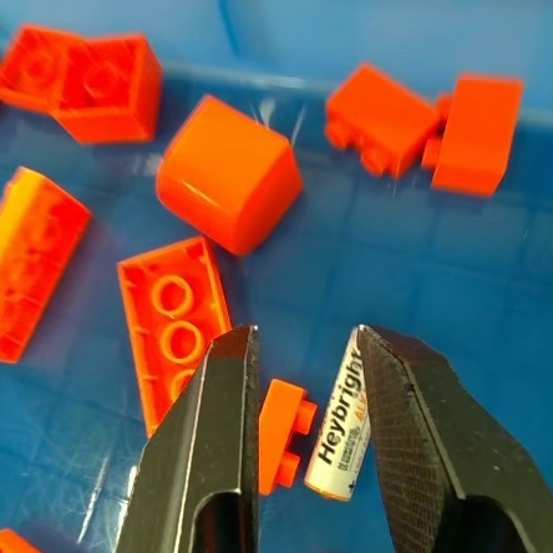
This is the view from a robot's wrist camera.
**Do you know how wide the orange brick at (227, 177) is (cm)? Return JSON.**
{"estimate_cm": 4.2}

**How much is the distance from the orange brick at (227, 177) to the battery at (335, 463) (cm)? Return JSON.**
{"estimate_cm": 8.9}

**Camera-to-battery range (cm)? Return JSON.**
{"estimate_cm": 14.1}

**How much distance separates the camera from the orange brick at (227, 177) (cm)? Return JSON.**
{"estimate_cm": 14.6}

